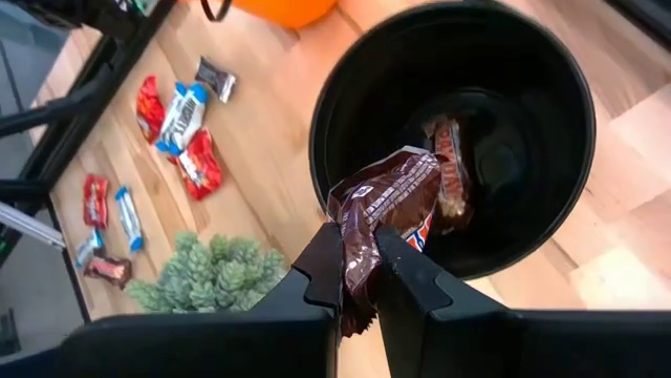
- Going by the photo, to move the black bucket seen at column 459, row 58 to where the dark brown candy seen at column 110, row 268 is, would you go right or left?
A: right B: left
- B: left
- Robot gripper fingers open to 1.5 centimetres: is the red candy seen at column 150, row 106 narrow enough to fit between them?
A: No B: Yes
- A: No
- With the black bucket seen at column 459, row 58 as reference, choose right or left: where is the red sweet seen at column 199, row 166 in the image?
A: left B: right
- A: left
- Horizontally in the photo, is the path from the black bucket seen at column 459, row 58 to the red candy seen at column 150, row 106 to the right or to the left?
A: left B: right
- A: left
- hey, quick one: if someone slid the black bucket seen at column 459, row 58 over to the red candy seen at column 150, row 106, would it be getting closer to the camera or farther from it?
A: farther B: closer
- A: farther
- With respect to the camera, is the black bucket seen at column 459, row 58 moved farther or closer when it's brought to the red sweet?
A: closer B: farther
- B: farther
